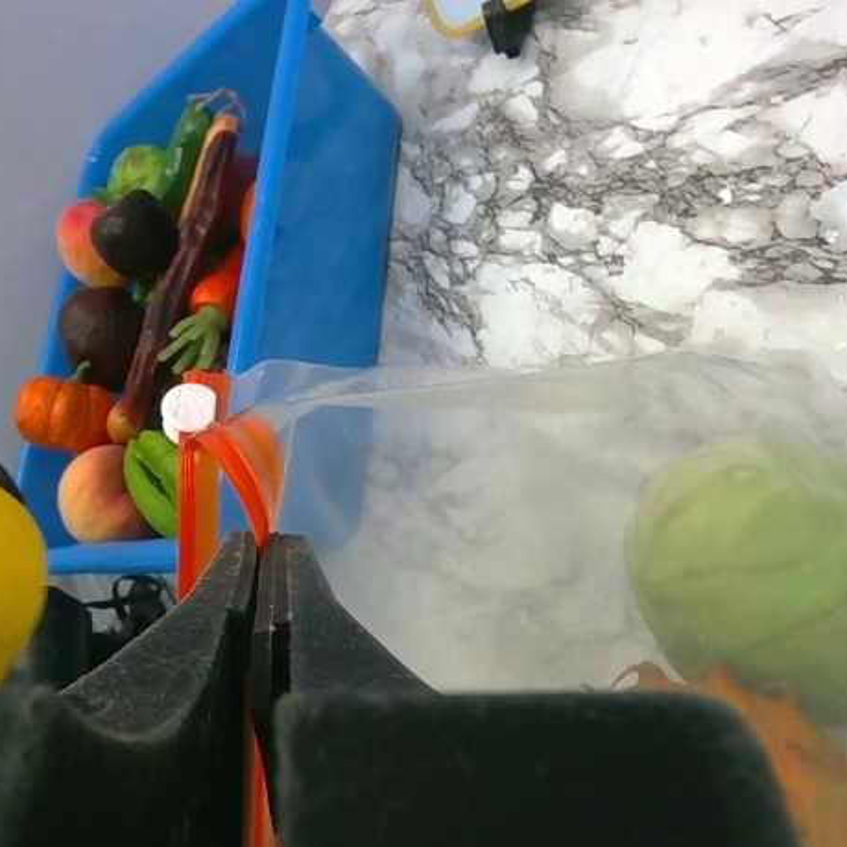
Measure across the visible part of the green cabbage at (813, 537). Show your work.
True size ≈ 7.9 cm
Edges: (764, 685), (840, 458)
Size in the image = √((840 - 764)² + (685 - 458)²) = 239 px
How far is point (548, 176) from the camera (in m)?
0.459
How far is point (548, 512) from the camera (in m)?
0.401
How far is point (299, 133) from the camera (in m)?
0.477
